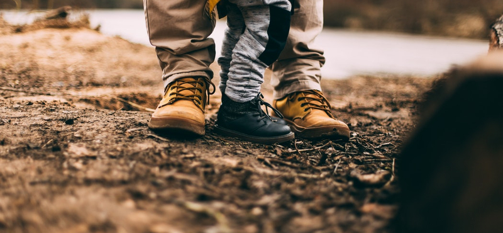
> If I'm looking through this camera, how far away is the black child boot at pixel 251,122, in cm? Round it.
About 85 cm from the camera.
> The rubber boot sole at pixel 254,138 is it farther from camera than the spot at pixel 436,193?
Yes.
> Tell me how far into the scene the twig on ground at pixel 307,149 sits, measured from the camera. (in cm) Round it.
It's roughly 84 cm from the lens.
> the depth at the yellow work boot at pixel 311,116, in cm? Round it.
92 cm from the camera.
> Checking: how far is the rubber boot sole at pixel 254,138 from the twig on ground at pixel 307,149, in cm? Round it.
They're about 11 cm apart.
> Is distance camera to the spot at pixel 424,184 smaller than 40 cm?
No.
